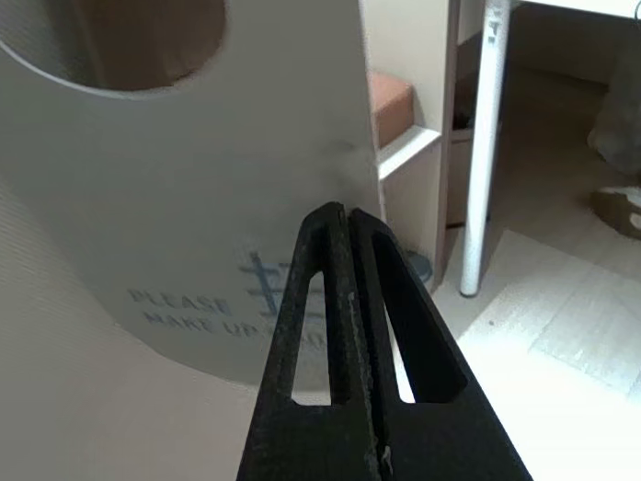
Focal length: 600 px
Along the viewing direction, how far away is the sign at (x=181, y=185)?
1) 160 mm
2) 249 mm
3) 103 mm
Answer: 1
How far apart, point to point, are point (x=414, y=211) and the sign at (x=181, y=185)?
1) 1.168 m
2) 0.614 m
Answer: 1
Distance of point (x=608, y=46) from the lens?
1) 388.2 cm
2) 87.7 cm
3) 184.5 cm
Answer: 3
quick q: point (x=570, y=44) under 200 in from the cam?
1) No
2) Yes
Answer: 2
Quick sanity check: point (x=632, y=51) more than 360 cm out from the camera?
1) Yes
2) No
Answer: 2
